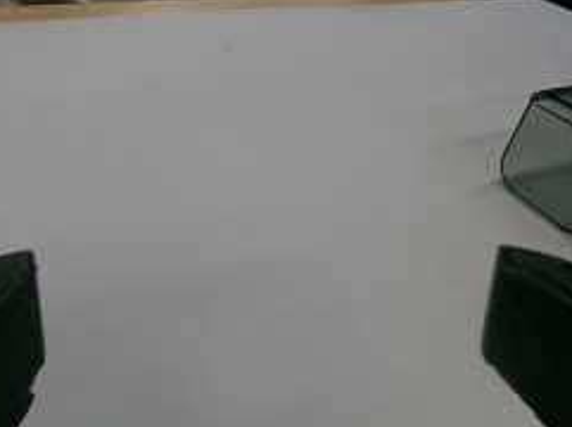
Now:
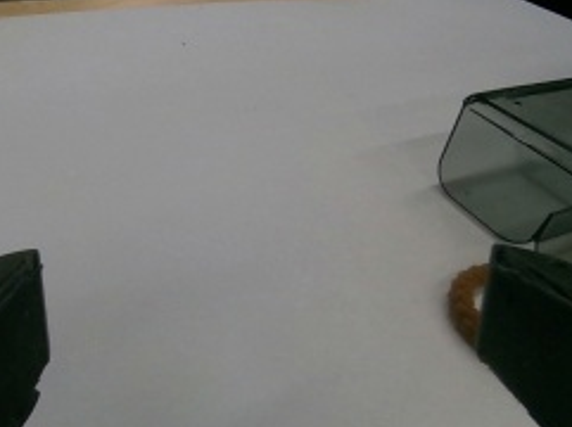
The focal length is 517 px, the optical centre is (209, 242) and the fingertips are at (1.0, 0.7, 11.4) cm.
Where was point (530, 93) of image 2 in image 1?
out of view
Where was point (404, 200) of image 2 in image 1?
[463, 195]
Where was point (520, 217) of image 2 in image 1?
out of view
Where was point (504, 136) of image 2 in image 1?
out of view
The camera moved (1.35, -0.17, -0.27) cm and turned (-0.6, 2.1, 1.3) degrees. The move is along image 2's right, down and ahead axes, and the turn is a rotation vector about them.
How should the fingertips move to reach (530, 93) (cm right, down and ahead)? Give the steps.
Same point in image 1: out of view, so can't triangulate
Depth by eye ~ 23.3 cm
Right of the camera ~ 14.6 cm
Down from the camera ~ -6.8 cm
From the fingertips = (right, down, depth) - fingertips = (14.6, -6.8, 23.3) - (1.0, 0.7, 11.4) = (13.6, -7.5, 11.9) cm
Is that point where the fingertips would close? no
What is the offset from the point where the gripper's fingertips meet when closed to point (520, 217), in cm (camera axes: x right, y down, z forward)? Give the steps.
Same point in image 1: out of view, so can't triangulate
Depth by eye ~ 22.9 cm
Right of the camera = (x - centre x) * depth / focal length = (520 - 209) * 22.9 / 517 = 13.8 cm
Down from the camera = (y - centre y) * depth / focal length = (217 - 242) * 22.9 / 517 = -1.1 cm
From the fingertips = (right, down, depth) - fingertips = (13.8, -1.1, 22.9) - (1.0, 0.7, 11.4) = (12.8, -1.8, 11.5) cm
Is that point where the fingertips would close? no
